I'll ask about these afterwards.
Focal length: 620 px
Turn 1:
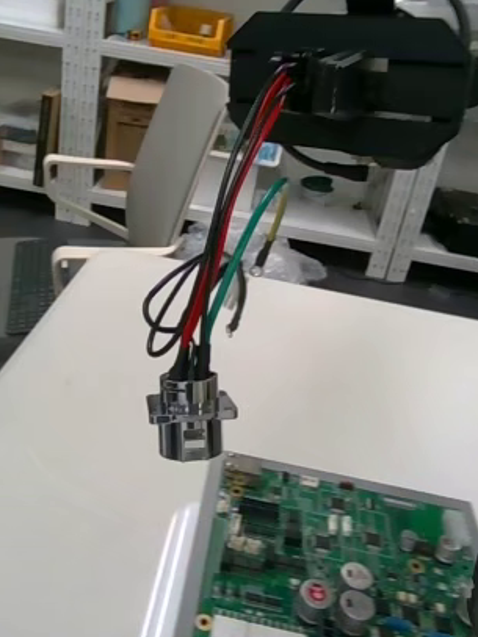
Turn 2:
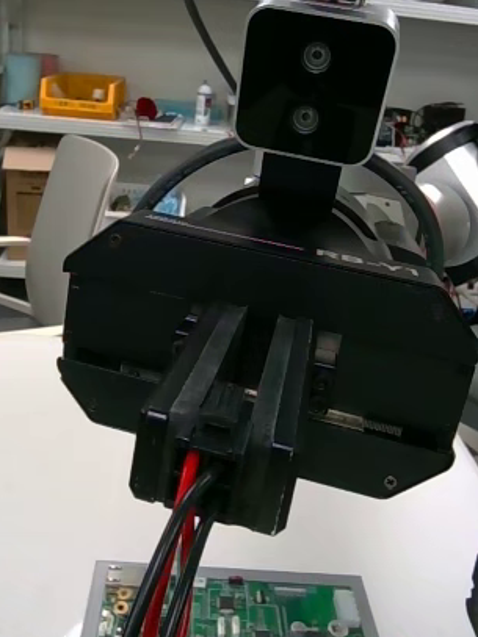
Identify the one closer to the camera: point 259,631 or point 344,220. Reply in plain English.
Of point 259,631 and point 344,220, nearest the camera position is point 344,220.
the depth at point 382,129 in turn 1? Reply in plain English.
Point 382,129 in turn 1 appears at a camera distance of 287 millimetres.
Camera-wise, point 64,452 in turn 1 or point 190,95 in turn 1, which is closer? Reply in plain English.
Of point 64,452 in turn 1 and point 190,95 in turn 1, the shallower in depth is point 64,452 in turn 1.
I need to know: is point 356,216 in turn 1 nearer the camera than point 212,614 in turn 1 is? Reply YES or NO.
NO
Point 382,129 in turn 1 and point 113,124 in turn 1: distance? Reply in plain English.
Straight-line distance, point 382,129 in turn 1 to point 113,124 in turn 1: 2486 millimetres.
